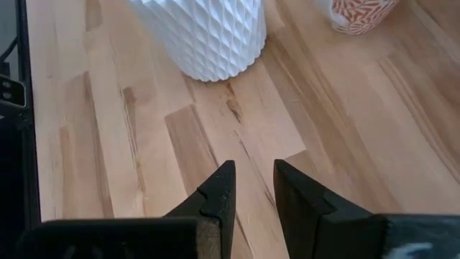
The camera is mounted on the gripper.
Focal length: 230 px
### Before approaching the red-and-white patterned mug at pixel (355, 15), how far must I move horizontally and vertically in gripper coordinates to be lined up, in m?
0.109 metres to the right, 0.081 metres up

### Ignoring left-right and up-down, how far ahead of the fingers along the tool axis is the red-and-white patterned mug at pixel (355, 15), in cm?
Around 15.9 centimetres

